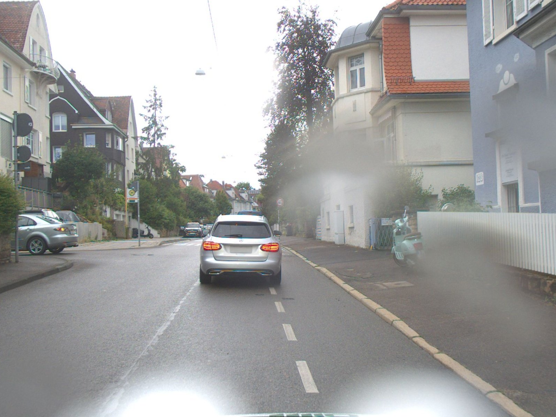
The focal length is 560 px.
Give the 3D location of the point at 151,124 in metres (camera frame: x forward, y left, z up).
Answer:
(65.91, 14.86, 9.40)

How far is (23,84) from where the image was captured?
116 feet

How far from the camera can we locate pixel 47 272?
41.9 ft

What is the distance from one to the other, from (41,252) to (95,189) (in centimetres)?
2650

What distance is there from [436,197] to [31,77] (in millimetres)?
28281

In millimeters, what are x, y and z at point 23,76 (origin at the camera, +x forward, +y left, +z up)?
(35469, 16038, 7943)

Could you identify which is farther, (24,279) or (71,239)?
(71,239)

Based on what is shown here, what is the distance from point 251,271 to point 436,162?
12746 millimetres

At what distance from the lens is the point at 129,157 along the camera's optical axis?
68935mm

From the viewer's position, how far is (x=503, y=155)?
13949mm

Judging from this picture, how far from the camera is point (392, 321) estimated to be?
26.2 feet

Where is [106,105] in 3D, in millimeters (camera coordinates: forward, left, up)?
(62621, 19043, 10972)

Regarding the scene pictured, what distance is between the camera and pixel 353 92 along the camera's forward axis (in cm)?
2485

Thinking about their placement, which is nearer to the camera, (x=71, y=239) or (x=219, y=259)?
(x=219, y=259)

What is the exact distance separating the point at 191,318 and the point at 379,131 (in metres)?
17.9

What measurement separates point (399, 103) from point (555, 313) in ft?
50.0

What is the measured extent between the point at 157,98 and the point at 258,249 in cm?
5824

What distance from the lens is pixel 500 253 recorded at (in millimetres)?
10315

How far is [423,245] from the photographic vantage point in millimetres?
12384

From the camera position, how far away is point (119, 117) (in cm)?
6748

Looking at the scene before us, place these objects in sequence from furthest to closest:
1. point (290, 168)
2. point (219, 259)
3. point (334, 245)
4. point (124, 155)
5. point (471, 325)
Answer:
point (124, 155)
point (290, 168)
point (334, 245)
point (219, 259)
point (471, 325)

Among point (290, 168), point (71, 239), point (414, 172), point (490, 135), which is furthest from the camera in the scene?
point (290, 168)

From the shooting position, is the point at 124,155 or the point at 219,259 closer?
the point at 219,259
